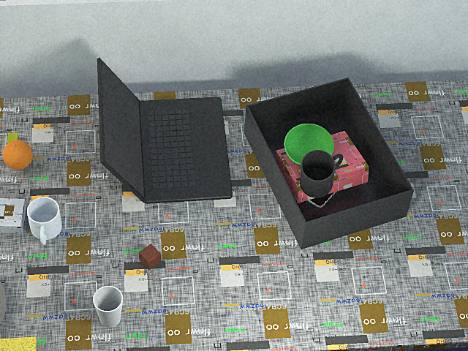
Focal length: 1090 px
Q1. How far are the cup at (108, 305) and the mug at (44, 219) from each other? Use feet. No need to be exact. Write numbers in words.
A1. one foot

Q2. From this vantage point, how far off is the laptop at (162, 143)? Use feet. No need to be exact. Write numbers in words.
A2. ten feet

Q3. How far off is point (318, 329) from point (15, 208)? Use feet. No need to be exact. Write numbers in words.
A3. three feet

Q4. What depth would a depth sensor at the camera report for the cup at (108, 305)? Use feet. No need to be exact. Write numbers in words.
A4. nine feet

